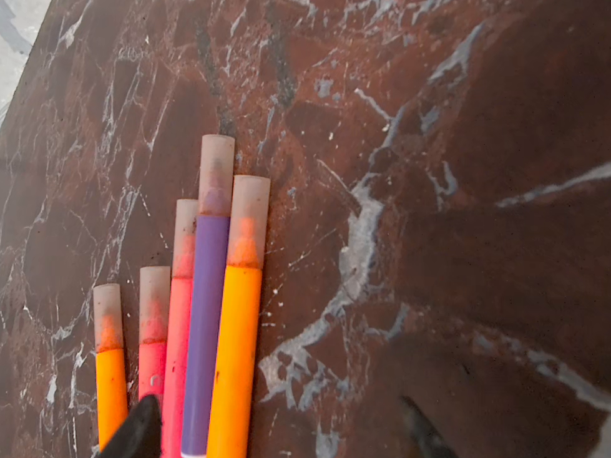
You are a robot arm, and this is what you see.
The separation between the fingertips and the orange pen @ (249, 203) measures ninety-one millimetres.
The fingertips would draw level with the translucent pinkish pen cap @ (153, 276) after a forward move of one hundred fourteen millimetres.
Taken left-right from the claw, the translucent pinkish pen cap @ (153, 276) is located fifty-eight millimetres to the left.
